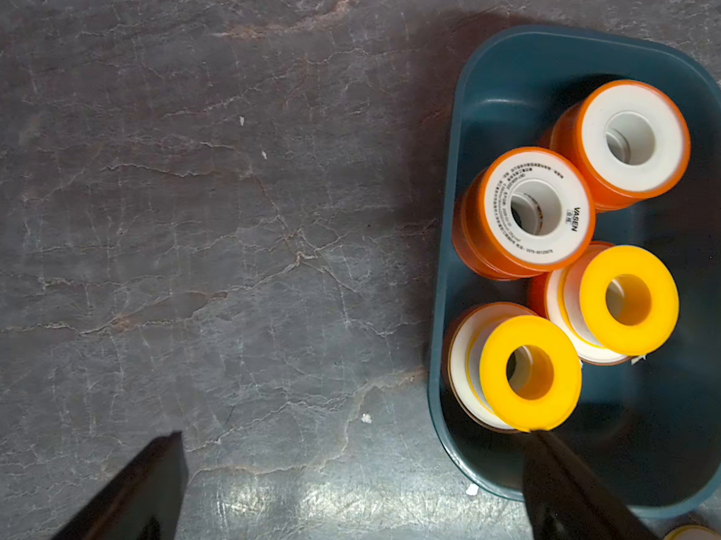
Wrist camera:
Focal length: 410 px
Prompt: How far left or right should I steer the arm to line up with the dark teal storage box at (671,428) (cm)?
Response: 18.9 centimeters to the right

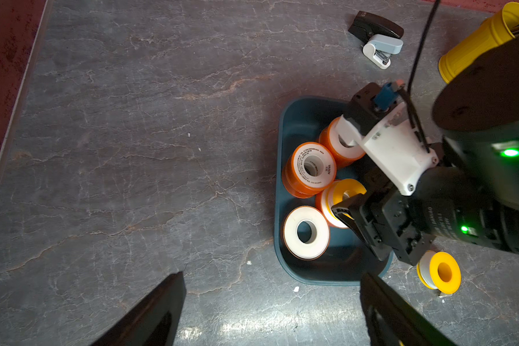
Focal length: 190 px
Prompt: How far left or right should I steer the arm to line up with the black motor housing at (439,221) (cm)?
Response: 13.2 centimeters to the right

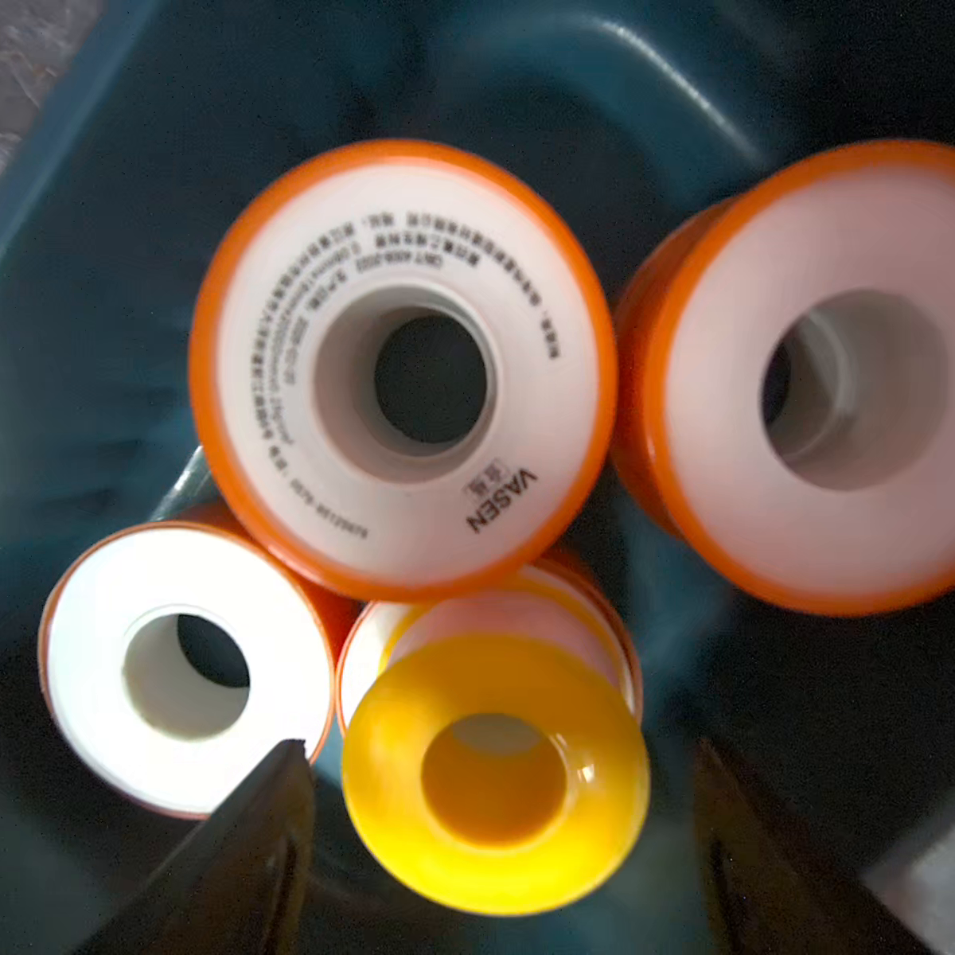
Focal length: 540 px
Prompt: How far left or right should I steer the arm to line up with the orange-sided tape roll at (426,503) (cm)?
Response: 1.2 centimeters to the left

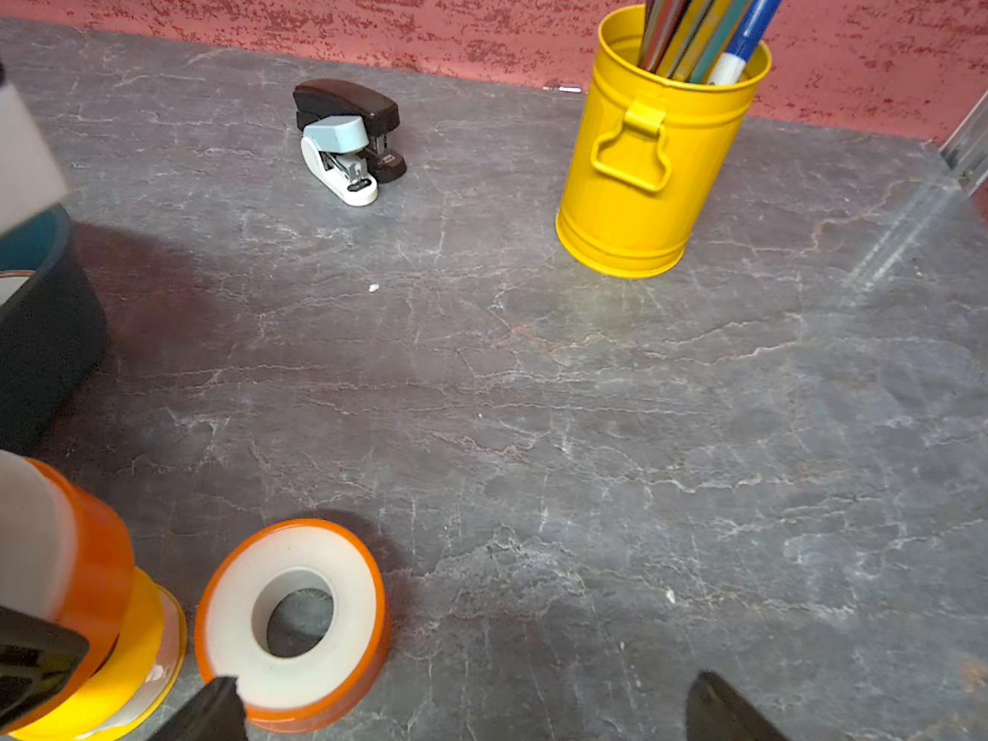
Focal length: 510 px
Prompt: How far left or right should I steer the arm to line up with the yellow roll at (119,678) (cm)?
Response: 11.5 centimeters to the left

